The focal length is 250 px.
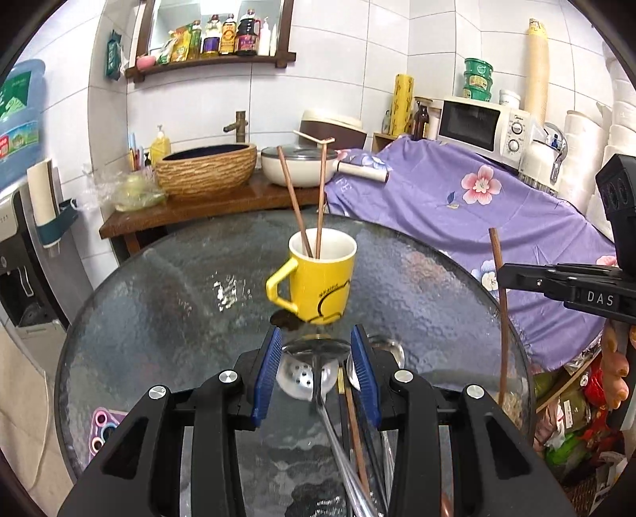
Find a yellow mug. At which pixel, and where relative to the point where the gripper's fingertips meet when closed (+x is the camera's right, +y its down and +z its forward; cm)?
[320,275], offset (0.3, -2.7, 14.7)

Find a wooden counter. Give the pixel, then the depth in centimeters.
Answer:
[190,211], 65.5 centimeters

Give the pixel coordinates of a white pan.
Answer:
(298, 167)

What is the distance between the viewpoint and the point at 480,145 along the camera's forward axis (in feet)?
2.41

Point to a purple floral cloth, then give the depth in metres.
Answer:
[457,207], 0.749 metres

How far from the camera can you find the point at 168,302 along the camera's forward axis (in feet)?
1.10

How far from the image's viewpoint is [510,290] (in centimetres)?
55.7

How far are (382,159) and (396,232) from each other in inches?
25.29

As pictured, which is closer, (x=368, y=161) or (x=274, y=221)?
(x=274, y=221)

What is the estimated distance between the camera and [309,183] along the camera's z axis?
79.8 centimetres

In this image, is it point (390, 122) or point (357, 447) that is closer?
point (357, 447)

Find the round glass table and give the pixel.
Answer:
(167, 302)

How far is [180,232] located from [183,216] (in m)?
0.16

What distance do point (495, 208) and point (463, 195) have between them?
14.1cm

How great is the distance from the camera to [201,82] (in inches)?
29.66

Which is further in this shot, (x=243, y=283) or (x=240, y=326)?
(x=243, y=283)

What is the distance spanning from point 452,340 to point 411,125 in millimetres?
1114

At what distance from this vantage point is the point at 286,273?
0.927 feet

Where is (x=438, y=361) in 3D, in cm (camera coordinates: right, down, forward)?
(16.1, 12.4, 27.9)

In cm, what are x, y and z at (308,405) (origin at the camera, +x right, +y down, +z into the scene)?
(-1.0, 14.5, 22.9)

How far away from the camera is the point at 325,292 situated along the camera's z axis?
294 mm

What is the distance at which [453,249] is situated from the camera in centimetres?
69.2

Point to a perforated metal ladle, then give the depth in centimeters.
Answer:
(304, 374), 23.9 centimeters
